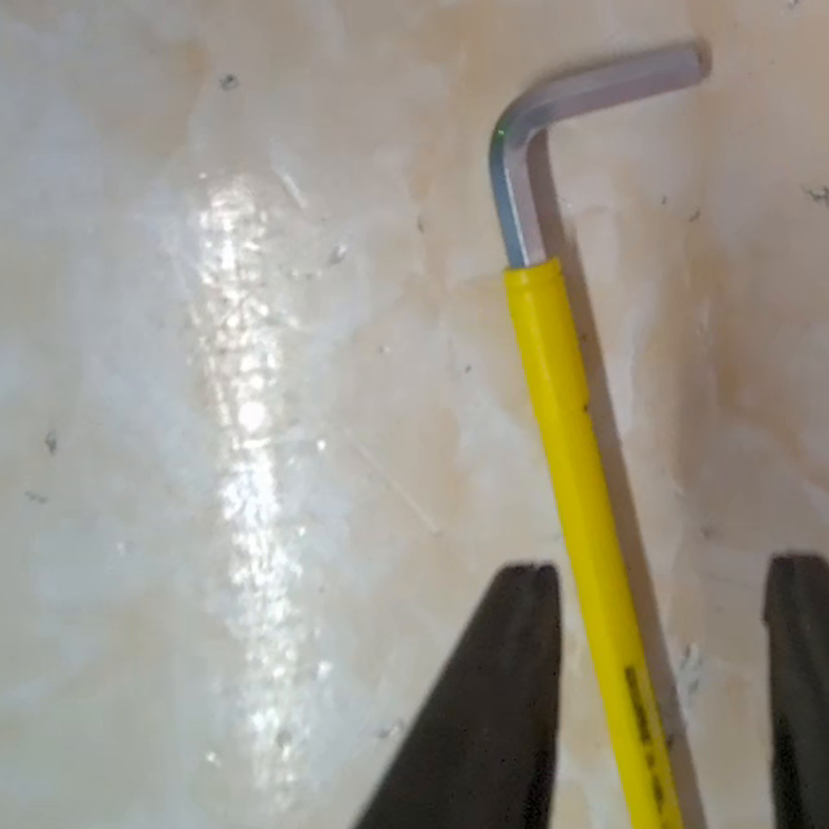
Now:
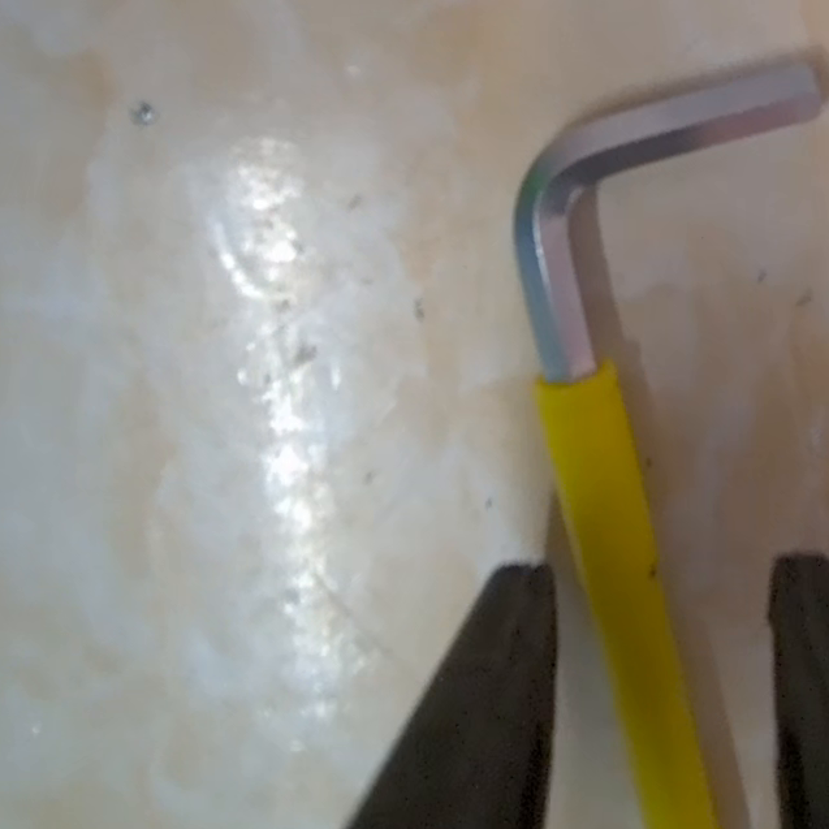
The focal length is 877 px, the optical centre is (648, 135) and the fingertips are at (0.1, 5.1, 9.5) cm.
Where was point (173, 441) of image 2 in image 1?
[238, 322]
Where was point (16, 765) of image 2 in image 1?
[104, 579]
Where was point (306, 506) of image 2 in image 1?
[334, 371]
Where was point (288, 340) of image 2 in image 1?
[325, 245]
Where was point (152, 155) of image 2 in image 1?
[234, 112]
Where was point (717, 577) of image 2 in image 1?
[633, 424]
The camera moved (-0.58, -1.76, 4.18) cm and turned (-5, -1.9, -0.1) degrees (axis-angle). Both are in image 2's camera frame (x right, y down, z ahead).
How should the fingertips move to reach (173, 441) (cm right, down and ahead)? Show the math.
Same point in image 1: (238, 322)
Lens distortion: small
Without the rotation = (238, 322) rotated by (5, 1.9, 0.1) degrees = (278, 240)
Parallax in y = 240 − 441 = -201 px
Pixels from centre = 240 − 135 = 105 px
Depth = (focal length × move down − pixels from centre × move ahead) / parallax = (877 × (-1.76) − 105 × 4.18) / (-201) = (-1543.52 − 438.9) / (-201) = -1982.42 / (-201) = 9.9 cm
Right of the camera ≈ -5.4 cm
Down from the camera ≈ 3.2 cm
Offset = (right, down, depth) − fingertips = (-5.4, 3.2, 9.9) − (0.1, 5.1, 9.5) = (-5.5, -1.9, 0.4) cm
Between the fingers? no
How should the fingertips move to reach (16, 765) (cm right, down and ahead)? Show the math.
Same point in image 1: (104, 579)
Lens distortion: small
Without the rotation = (104, 579) rotated by (5, 1.9, 0.1) degrees = (163, 478)
Parallax in y = 478 − 765 = -287 px
Pixels from centre = 478 − 135 = 343 px
Depth = (focal length × move down − pixels from centre × move ahead) / parallax = (877 × (-1.76) − 343 × 4.18) / (-287) = (-1543.52 − 1433.74) / (-287) = -2977.26 / (-287) = 10.4 cm
Right of the camera ≈ -7.6 cm
Down from the camera ≈ 7.0 cm
Offset = (right, down, depth) − fingertips = (-7.6, 7.0, 10.4) − (0.1, 5.1, 9.5) = (-7.7, 1.9, 0.9) cm
Between the fingers? no
